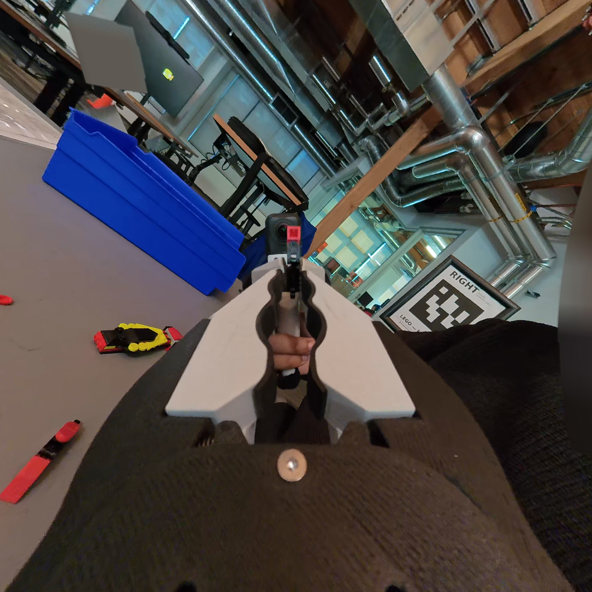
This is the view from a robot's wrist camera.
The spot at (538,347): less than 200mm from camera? No.
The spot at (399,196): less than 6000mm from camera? Yes.
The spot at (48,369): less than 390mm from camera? Yes.
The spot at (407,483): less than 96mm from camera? Yes.
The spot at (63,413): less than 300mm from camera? Yes.
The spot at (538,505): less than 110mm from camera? No.
